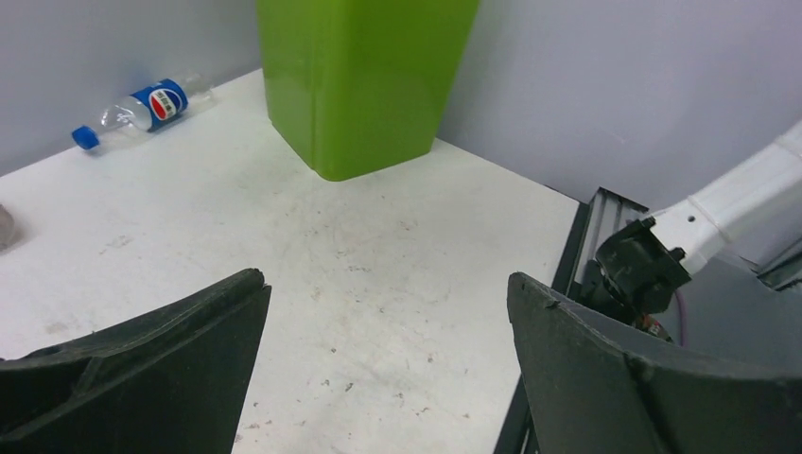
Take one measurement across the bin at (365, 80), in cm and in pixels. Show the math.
Actual span: about 30.7 cm
Opposite edges: (265, 90), (450, 90)
Span in pixels = 450 - 265 = 185 px
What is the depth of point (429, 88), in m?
0.628
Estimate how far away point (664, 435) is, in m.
0.061
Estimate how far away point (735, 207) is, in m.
0.391
